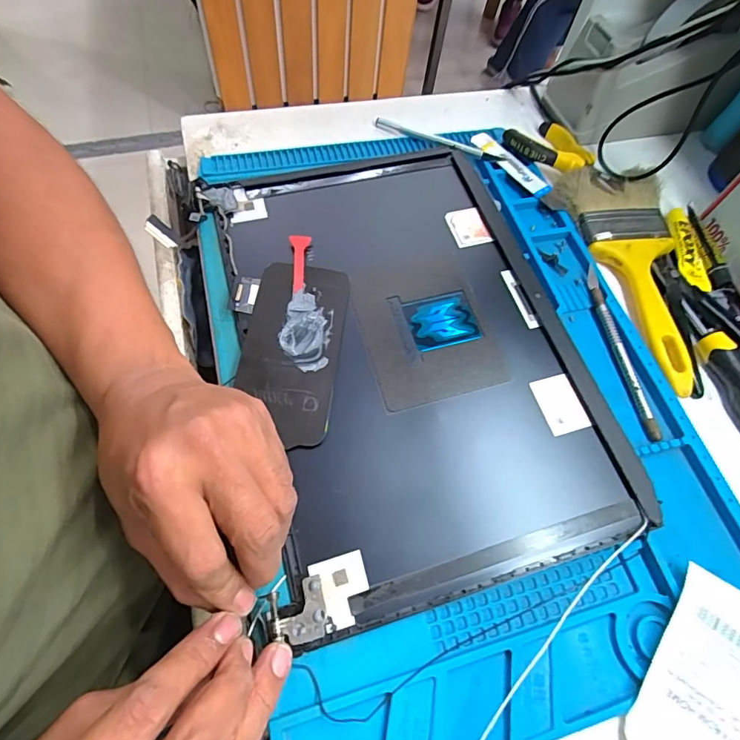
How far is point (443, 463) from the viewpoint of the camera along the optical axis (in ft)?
0.970

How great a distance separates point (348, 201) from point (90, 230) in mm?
206

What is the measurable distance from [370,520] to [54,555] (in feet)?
0.558

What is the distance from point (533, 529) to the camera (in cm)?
28.0

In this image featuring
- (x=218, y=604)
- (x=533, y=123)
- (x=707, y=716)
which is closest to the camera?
(x=218, y=604)

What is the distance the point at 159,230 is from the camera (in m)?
0.350

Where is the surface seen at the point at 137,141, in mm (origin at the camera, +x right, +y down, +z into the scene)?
(-830, -814, 1601)

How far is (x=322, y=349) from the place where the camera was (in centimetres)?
32.5

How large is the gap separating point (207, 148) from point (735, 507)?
1.715 ft

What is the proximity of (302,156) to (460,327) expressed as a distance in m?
0.243

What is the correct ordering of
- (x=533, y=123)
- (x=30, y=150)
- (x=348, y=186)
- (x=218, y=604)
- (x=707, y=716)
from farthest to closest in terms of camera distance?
(x=533, y=123)
(x=348, y=186)
(x=30, y=150)
(x=707, y=716)
(x=218, y=604)

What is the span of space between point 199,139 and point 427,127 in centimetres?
24.2

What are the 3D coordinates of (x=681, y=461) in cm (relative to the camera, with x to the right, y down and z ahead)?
(21.9, 6.4, 31.3)

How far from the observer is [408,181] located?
41.3 centimetres

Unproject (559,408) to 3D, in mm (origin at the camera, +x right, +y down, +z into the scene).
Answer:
(134, 28, 315)

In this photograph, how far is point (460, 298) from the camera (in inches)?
14.00

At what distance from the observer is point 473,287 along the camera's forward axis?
35.8cm

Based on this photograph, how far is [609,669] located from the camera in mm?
256

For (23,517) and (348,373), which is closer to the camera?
(23,517)

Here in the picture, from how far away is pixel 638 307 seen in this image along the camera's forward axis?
370 mm

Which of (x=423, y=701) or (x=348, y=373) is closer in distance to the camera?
(x=423, y=701)

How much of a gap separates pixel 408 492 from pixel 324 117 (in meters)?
0.393

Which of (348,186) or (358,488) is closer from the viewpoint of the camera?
(358,488)
